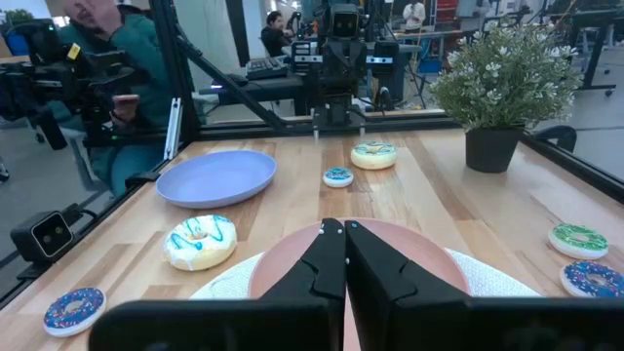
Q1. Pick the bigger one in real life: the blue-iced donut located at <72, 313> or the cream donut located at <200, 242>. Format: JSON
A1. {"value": "cream donut"}

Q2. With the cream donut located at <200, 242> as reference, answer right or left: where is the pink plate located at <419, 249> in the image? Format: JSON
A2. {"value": "right"}

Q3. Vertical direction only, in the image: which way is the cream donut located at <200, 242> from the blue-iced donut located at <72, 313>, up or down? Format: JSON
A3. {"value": "up"}

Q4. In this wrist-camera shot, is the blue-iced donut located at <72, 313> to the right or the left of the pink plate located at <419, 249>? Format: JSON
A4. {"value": "left"}

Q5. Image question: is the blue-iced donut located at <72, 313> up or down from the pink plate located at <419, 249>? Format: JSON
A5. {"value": "down"}

